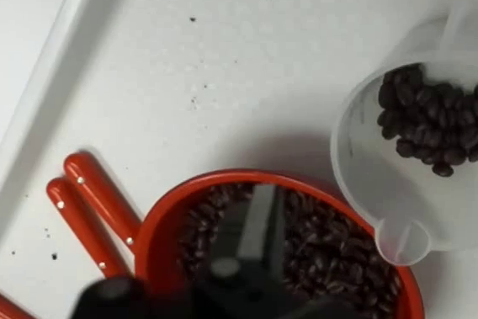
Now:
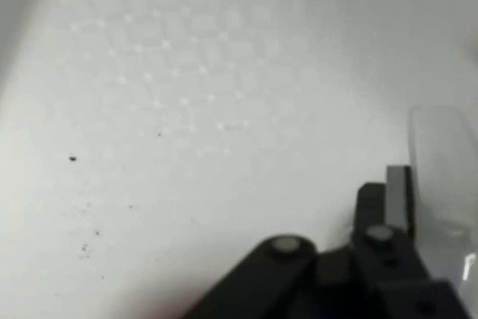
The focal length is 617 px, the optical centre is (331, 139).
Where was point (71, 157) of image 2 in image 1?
[192, 18]
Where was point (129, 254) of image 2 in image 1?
[229, 105]
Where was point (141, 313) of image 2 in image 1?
[234, 160]
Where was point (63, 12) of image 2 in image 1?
out of view
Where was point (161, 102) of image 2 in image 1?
out of view
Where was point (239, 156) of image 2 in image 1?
[328, 14]
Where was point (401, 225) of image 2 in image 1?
on the gripper
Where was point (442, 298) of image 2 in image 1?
on the gripper
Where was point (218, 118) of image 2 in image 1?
out of view
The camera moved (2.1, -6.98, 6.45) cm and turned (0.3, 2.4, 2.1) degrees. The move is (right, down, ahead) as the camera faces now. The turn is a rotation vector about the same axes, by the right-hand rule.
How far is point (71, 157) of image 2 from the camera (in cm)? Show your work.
Same point in image 1: (192, 18)
Lens distortion: small
Corrected for the turn = (192, 18) rotated by (-0.3, -2.4, -2.1) degrees = (160, 26)
Shift in y = 26 - 157 = -131 px
Pixels from centre = 26 - 139 = -113 px
Depth = (focal length × move down - pixels from centre × move ahead) / shift = (617 × (-6.98) - (-113) × 6.45) / (-131) = (-4306.66 - (-728.85)) / (-131) = -3577.81 / (-131) = 27.3 cm
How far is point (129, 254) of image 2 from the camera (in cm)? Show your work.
Same point in image 1: (229, 105)
Lens distortion: small
Corrected for the turn = (229, 105) rotated by (-0.3, -2.4, -2.1) degrees = (201, 112)
Shift in y = 112 - 254 = -142 px
Pixels from centre = 112 - 139 = -27 px
Depth = (focal length × move down - pixels from centre × move ahead) / shift = (617 × (-6.98) - (-27) × 6.45) / (-142) = (-4306.66 - (-174.15)) / (-142) = -4132.51 / (-142) = 29.1 cm
